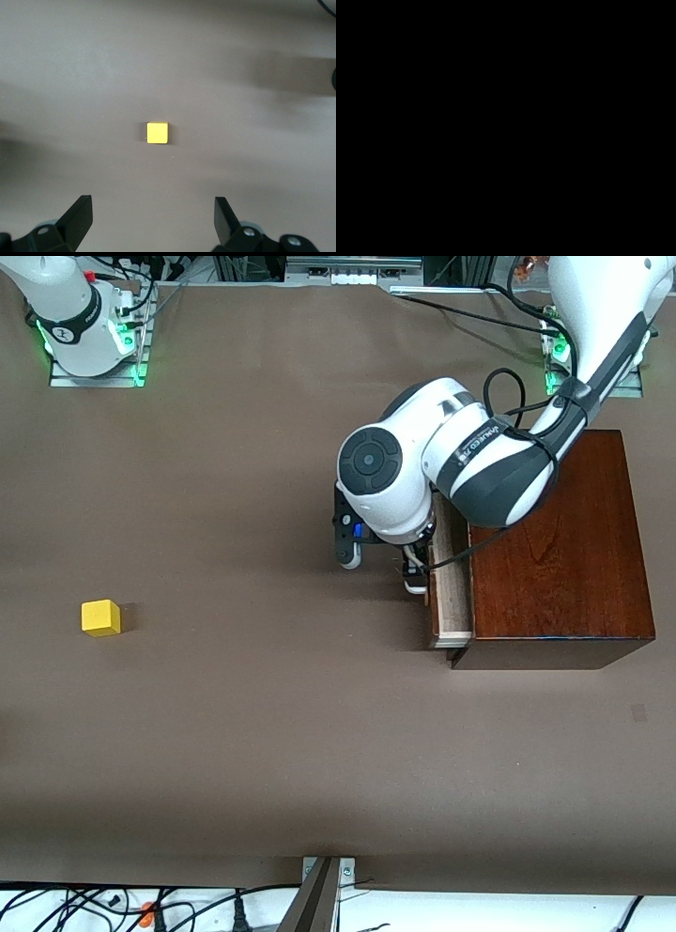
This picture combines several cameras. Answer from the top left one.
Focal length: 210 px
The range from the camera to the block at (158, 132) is 539 mm.
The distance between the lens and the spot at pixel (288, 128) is 555 mm.
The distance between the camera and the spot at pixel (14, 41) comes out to 554 mm.
